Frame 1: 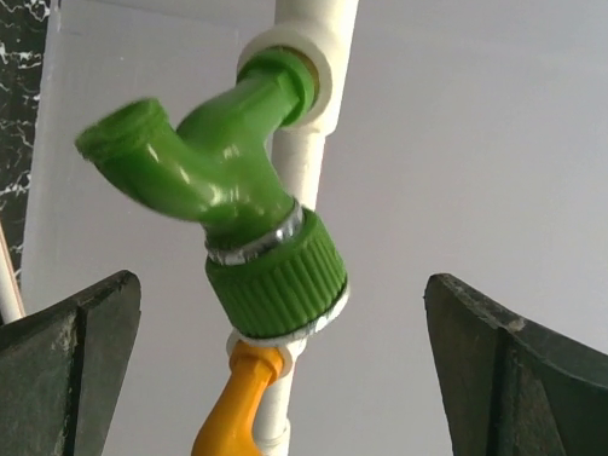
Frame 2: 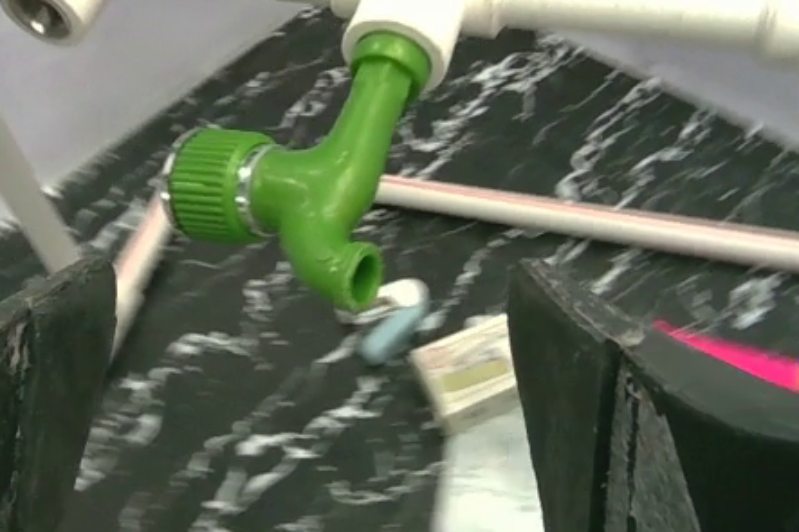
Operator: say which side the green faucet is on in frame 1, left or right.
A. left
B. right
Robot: A.
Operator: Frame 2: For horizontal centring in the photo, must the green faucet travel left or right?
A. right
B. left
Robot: A.
